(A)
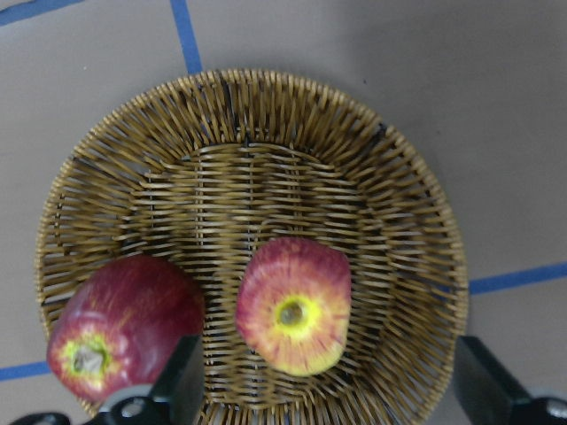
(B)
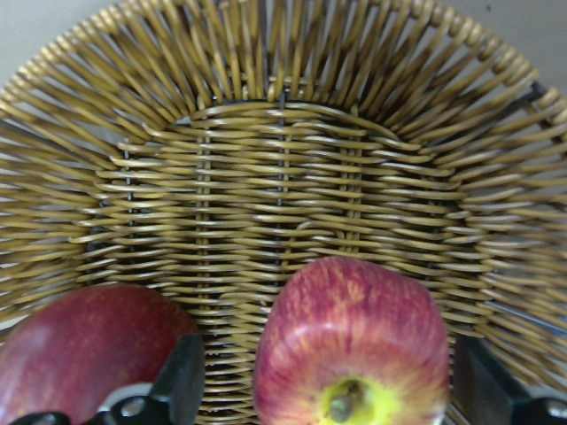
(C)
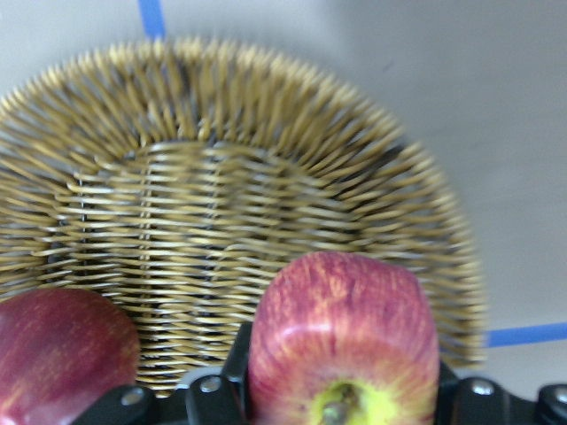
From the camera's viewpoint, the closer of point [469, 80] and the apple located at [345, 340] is the apple located at [345, 340].
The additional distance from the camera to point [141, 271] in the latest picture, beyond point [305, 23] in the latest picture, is 3 cm.
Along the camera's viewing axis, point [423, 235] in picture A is 25 cm out.
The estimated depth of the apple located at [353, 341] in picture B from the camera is 13 cm.
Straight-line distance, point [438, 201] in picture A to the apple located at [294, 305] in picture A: 10 cm.
